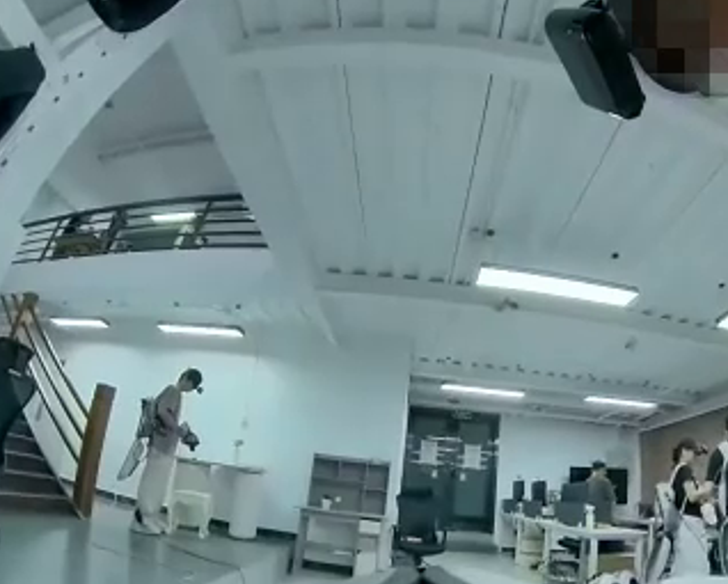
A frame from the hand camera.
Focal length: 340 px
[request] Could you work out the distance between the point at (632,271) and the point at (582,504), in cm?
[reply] About 232.8 centimetres.
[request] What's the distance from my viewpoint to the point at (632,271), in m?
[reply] About 2.552 metres.
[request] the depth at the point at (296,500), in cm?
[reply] About 331.6 centimetres.
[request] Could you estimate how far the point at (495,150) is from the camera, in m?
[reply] About 2.080 metres.
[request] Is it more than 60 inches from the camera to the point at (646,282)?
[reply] Yep.
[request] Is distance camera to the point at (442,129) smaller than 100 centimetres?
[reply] Nope.
